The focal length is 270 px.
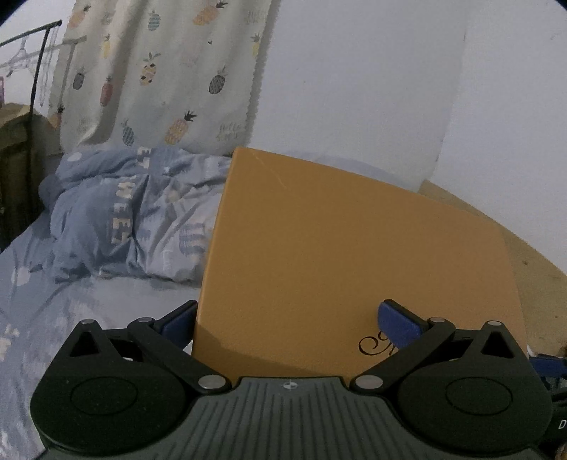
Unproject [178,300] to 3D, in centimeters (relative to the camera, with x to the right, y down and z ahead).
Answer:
(-30.1, 15.1, 62.4)

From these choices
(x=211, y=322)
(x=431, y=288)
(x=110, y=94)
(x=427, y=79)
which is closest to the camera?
(x=211, y=322)

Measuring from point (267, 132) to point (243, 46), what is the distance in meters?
0.42

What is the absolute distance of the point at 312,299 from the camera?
124 mm

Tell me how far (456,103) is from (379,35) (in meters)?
0.55

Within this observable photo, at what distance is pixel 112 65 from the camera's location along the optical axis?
0.76 m

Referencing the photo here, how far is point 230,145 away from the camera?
106.4 centimetres

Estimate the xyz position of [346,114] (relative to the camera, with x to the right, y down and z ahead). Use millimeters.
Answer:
(236, -585, 1084)

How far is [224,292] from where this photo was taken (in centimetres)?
11.8

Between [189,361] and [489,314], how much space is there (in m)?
0.20

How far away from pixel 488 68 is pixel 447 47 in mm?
265

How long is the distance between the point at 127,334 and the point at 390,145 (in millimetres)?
1324

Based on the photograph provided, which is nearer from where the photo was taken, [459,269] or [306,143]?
[459,269]

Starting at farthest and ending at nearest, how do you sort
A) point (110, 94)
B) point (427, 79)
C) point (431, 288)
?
point (427, 79) > point (110, 94) > point (431, 288)

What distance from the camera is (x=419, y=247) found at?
0.505 ft

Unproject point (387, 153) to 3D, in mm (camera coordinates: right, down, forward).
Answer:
(457, -440, 1190)

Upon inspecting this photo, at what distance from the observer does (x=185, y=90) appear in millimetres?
923

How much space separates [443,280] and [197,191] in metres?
0.90

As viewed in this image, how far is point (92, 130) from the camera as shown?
86.8 cm

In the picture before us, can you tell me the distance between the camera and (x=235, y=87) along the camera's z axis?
96.2cm

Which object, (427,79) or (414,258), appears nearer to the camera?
(414,258)

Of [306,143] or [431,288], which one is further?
[306,143]

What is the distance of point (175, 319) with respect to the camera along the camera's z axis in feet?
0.34
